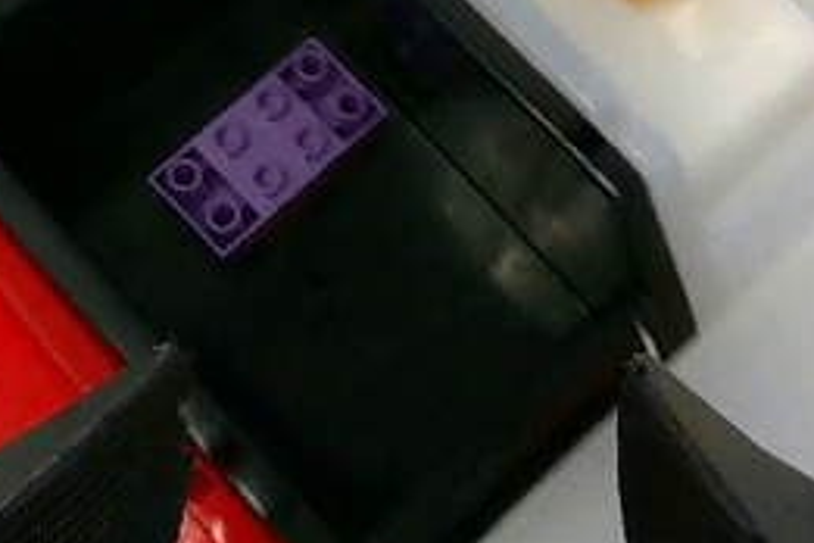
Question: Quick check: is the purple brick at pixel [269, 145] less than 10 millimeters wide? (yes/no)
Answer: No.

Question: Which way does the purple brick at pixel [269, 145] need to move, left or right, to be horizontally centred in the photo?
Answer: right

